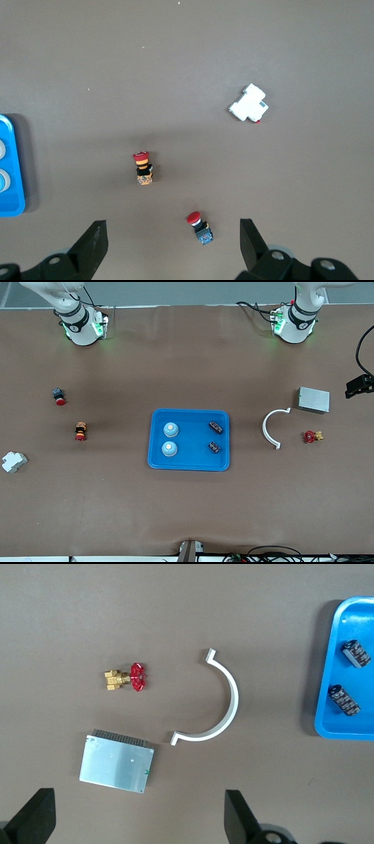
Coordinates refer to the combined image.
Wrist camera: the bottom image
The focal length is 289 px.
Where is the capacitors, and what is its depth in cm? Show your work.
Pixel: (344, 699)
Edges: (330, 686), (355, 714)
Size in pixels = sqrt((355 - 330)^2 + (714 - 686)^2) = 38 px
Physical size ≈ 7.0 cm
Depth = focal length * physical size / size in pixels = 289 * 7.0 / 38 = 53.2 cm
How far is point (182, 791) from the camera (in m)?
0.610
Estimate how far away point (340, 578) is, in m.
0.514
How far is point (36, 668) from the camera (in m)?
0.548
